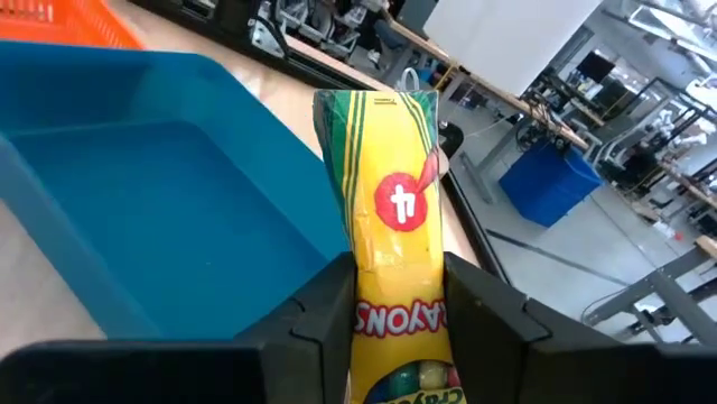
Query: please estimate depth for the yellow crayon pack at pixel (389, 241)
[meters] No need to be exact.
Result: 0.09
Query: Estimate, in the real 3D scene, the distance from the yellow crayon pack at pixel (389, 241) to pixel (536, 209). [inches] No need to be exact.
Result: 131
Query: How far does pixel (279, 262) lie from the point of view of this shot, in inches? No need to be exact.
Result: 12
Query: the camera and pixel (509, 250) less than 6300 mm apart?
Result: Yes
